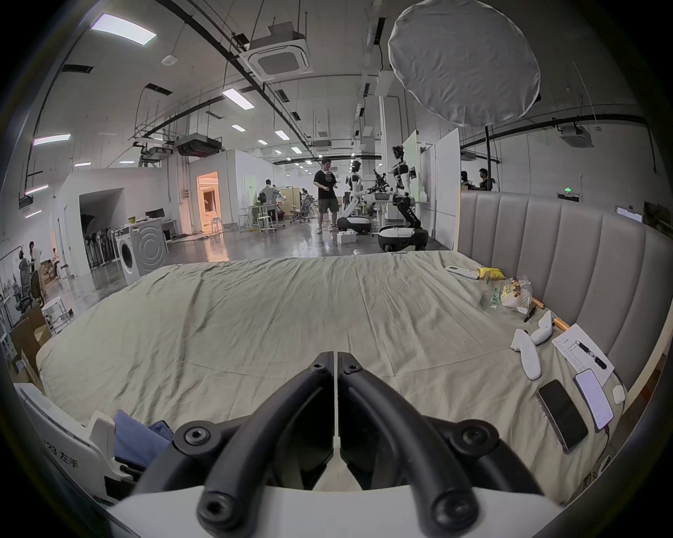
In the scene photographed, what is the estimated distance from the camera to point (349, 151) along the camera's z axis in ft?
22.197

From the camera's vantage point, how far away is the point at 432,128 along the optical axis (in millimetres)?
5125

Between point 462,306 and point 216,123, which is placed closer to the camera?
point 462,306

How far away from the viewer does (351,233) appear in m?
3.497

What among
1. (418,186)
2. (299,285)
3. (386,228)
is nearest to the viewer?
(299,285)

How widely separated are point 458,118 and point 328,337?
131.5 cm

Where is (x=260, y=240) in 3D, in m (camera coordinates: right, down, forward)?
(-1.728, -0.657, 4.301)

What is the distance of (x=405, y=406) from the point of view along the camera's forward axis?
2.28 inches

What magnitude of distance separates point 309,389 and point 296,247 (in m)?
3.601

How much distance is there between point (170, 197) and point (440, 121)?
1000.5 centimetres

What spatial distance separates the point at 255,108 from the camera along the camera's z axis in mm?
4904

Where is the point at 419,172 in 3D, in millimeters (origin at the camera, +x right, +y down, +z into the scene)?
(1701, -1978, 3552)

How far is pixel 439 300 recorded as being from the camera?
54.6 cm

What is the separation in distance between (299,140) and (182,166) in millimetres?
4640

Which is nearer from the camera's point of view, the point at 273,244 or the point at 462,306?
the point at 462,306

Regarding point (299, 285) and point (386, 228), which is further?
point (386, 228)

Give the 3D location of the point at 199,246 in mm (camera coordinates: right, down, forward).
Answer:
(-3497, -583, 4286)

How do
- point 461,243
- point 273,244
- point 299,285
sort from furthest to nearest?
point 273,244 → point 461,243 → point 299,285

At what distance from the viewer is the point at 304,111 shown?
5.814 m

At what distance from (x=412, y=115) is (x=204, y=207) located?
791.7 centimetres

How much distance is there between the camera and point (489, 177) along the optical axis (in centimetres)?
100.8

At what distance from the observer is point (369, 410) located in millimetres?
63

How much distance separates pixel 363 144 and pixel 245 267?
7.255 meters
